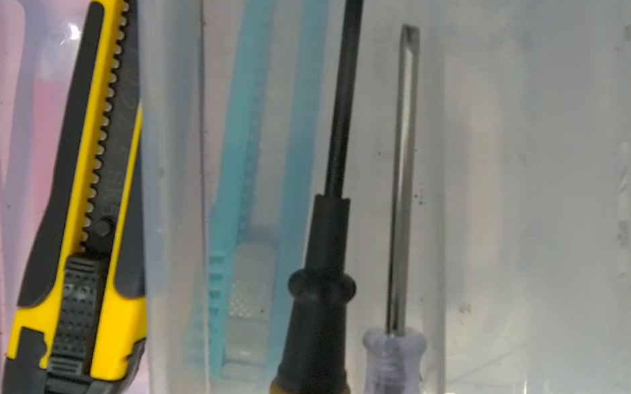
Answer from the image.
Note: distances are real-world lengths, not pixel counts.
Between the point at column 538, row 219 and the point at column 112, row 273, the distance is 19 cm.
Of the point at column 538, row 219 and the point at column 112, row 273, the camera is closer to the point at column 112, row 273.
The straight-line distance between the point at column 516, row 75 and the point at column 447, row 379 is 15 cm.
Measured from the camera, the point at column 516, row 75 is 22 cm away.
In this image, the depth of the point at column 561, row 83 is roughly 22 cm.
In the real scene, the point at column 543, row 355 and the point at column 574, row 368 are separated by 2 cm, point to point.
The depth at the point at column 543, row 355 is 23 cm.
